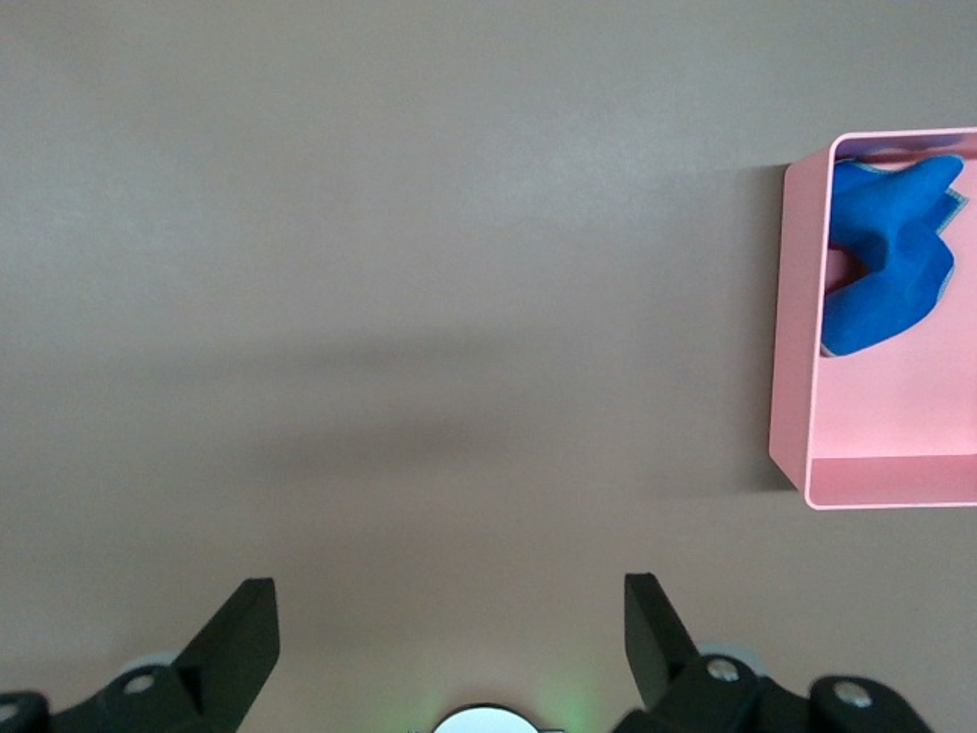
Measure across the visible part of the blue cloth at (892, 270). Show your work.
Actual size: about 15.1 cm
Edge pixels: (888, 336), (900, 171)
Apparent size = sqrt((900 - 888)^2 + (336 - 171)^2) = 165 px
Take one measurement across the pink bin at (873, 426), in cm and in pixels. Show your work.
Actual size: about 32.6 cm
Edge pixels: (873, 133), (873, 507)
Apparent size = 507 - 133 = 374 px
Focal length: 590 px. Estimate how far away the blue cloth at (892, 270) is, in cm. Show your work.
Depth = focal length * actual size / apparent size = 590 * 15.1 / 165 = 54.0 cm
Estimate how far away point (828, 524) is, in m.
0.638
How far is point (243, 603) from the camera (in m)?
0.133
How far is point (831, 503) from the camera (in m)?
0.532
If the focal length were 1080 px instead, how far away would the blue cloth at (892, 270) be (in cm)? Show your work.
Depth = focal length * actual size / apparent size = 1080 * 15.1 / 165 = 98.8 cm
